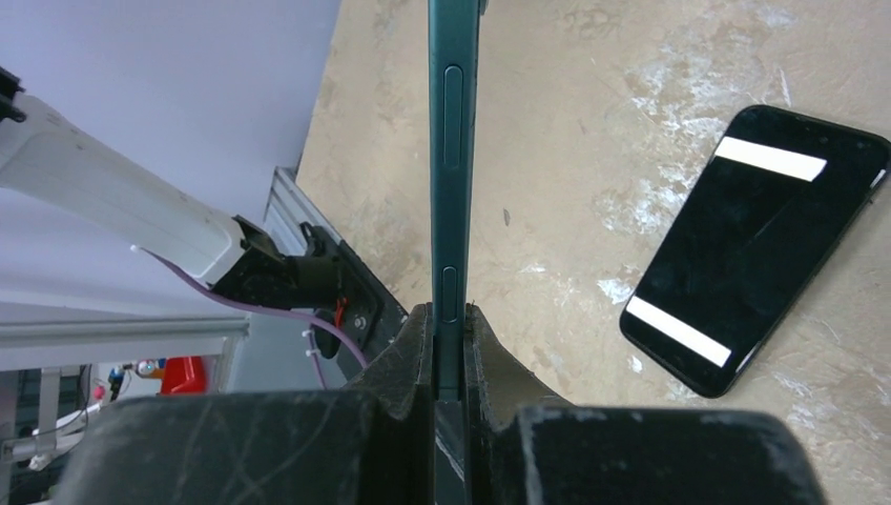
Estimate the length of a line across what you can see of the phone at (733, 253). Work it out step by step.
True size ~ 14.5 cm
Endpoints: (656, 360), (828, 122)
Size in pixels = sqrt((828 - 656)**2 + (360 - 122)**2) = 294 px
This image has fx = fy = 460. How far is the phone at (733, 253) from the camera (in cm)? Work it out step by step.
Distance from the camera = focal length * true size / size in pixels = 460 * 14.5 / 294 = 22.7 cm
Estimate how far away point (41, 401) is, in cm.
92.6
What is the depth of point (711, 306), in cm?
24.2
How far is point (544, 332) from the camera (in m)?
0.334
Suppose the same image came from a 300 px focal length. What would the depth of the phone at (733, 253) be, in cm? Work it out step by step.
Distance from the camera = focal length * true size / size in pixels = 300 * 14.5 / 294 = 14.8 cm
